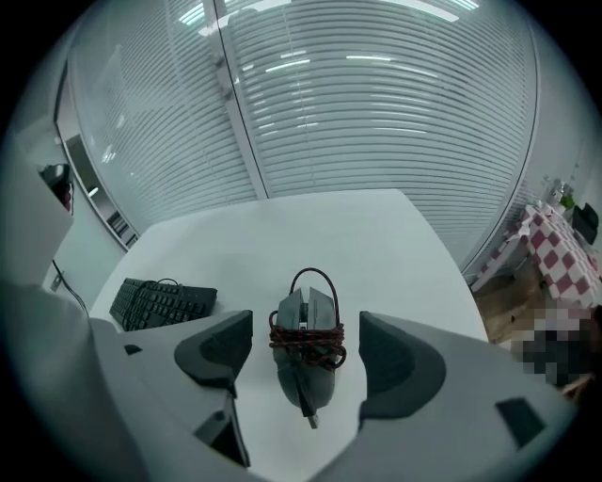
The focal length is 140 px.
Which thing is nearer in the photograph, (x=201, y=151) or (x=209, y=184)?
(x=201, y=151)

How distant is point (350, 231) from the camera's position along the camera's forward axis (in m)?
0.28

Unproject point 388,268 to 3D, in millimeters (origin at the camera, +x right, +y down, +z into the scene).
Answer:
(142, 47, 208)

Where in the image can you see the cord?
(307, 341)

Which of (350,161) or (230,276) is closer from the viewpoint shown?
(230,276)

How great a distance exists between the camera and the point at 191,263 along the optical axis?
0.974ft

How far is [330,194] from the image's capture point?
0.39m

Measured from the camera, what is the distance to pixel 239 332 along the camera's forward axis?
0.213 ft

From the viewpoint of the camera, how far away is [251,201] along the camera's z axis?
17.57 inches

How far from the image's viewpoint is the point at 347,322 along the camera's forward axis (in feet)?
0.55

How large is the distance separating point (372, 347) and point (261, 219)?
35.2 cm

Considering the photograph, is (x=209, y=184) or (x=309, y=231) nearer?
(x=309, y=231)

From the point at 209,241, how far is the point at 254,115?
1.203ft

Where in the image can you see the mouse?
(303, 315)

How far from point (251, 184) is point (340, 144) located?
30.1 cm

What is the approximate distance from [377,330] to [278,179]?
45.3 cm

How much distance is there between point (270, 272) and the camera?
24.4cm

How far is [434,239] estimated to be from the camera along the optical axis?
224mm

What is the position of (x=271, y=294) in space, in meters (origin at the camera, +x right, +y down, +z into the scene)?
(-0.048, 0.086, 0.215)
